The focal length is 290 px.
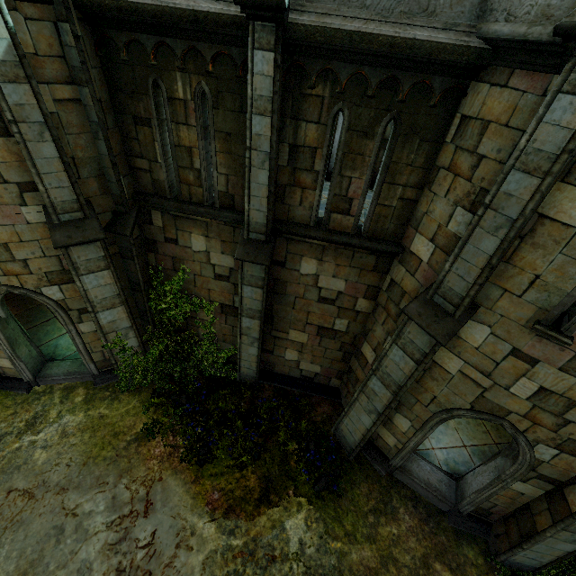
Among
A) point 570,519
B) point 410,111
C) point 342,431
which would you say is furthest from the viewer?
point 342,431

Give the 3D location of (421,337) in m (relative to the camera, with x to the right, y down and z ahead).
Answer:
(2.74, 1.00, 5.90)

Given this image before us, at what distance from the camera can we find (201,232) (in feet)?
25.1

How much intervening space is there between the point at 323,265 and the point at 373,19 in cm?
469

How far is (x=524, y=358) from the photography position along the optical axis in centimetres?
507

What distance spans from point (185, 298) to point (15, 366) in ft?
17.9

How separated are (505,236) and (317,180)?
360cm

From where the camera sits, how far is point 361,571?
6926 mm

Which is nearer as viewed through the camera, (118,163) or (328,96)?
(328,96)

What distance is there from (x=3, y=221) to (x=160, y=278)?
11.7 feet

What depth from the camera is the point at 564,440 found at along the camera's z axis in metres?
5.39

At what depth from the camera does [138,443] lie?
8.32 meters

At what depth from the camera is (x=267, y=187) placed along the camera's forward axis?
241 inches

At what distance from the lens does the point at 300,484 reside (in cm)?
796

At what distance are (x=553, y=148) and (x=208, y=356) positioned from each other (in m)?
9.61

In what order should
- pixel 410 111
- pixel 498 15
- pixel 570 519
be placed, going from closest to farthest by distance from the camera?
pixel 498 15
pixel 410 111
pixel 570 519

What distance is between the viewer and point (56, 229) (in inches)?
252

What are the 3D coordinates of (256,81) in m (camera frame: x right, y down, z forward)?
(-0.53, -3.55, 4.95)

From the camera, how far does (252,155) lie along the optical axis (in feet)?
18.9

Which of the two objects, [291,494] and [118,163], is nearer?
[118,163]

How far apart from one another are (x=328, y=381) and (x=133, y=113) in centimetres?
921

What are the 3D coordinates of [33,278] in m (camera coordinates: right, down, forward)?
(-6.33, -0.24, 7.17)

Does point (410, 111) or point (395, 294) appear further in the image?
point (395, 294)
